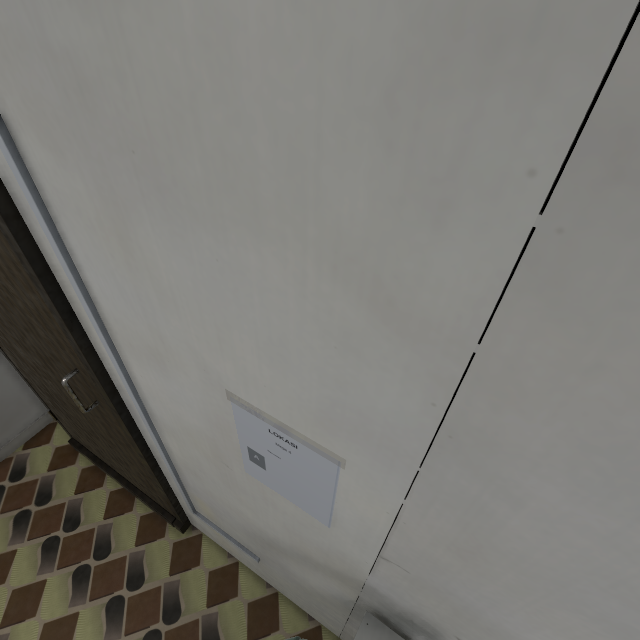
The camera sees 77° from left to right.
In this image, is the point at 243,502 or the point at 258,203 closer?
the point at 258,203

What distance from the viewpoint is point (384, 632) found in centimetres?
105.1

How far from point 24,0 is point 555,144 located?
20.30 inches

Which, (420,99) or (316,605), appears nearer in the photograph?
(420,99)

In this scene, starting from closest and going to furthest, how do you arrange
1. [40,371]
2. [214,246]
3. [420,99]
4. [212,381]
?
1. [420,99]
2. [214,246]
3. [212,381]
4. [40,371]

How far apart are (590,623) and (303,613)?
147.4cm

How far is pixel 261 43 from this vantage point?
0.982 ft

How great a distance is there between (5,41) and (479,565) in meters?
0.931

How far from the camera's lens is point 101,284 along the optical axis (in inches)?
29.16

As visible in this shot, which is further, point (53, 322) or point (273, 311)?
point (53, 322)

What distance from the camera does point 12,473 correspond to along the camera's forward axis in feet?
6.740

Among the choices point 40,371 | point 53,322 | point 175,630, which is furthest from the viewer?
point 175,630

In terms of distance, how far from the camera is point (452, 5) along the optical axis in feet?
0.742

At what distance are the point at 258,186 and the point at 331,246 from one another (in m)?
0.091

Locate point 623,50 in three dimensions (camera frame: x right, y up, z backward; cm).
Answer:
(15.2, 13.5, -20.1)

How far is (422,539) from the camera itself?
66.4 centimetres

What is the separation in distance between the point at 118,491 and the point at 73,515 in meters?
0.208

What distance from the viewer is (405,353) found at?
1.370 feet

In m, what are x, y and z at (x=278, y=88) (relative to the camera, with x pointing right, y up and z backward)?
(-0.032, 0.181, -0.314)

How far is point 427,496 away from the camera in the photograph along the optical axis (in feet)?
1.871

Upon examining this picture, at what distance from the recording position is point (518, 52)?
0.223 meters

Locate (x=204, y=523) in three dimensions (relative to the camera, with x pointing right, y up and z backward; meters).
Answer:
(-0.492, -0.867, -1.714)

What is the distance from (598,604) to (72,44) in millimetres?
879
